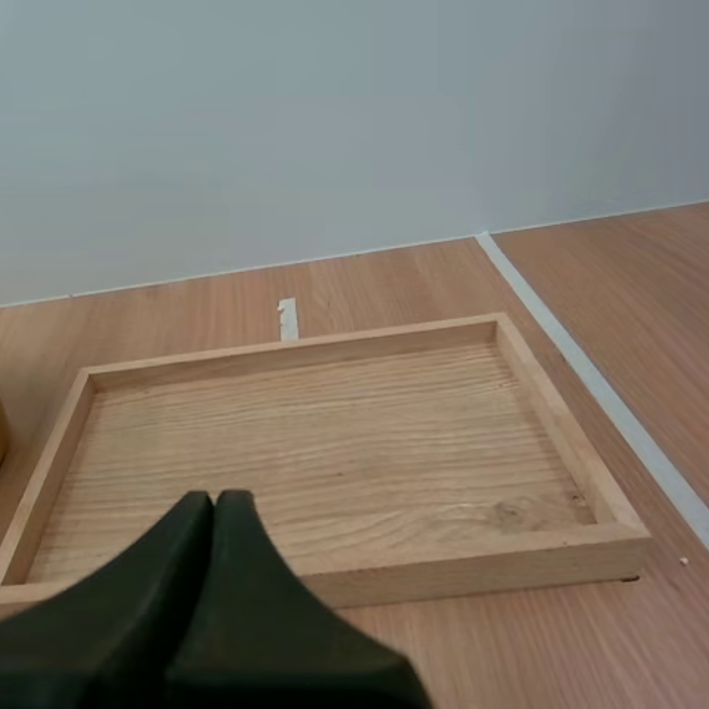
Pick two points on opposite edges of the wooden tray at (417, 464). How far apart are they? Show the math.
Actual span ≈ 26.0 cm
Edge pixels: (21, 501), (590, 443)
Span in pixels = sqrt((590 - 21)^2 + (501 - 443)^2) = 572 px
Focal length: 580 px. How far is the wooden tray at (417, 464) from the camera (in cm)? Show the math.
Distance from the camera = focal length * actual span / span in pixels = 580 * 26.0 / 572 = 26.4 cm
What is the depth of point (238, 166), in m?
0.43
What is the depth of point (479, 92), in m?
0.40
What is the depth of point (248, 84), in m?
0.39
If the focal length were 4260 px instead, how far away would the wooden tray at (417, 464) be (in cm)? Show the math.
Distance from the camera = focal length * actual span / span in pixels = 4260 * 26.0 / 572 = 193.6 cm
